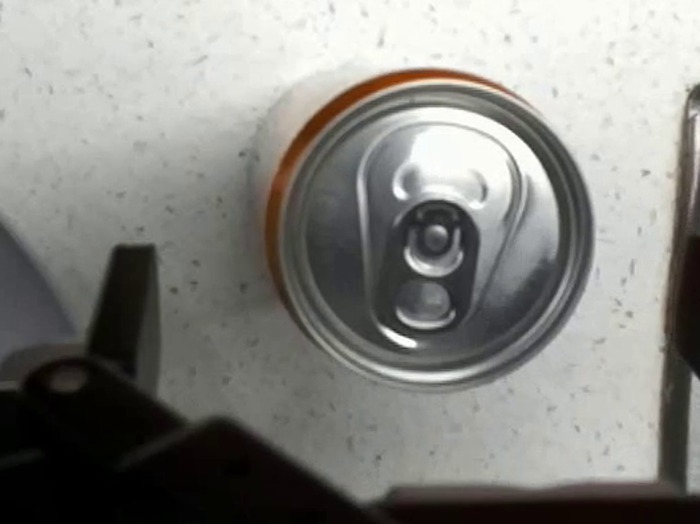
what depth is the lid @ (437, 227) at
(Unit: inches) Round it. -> Approx. 6 in.
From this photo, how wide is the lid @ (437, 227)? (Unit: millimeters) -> Approx. 53 mm.
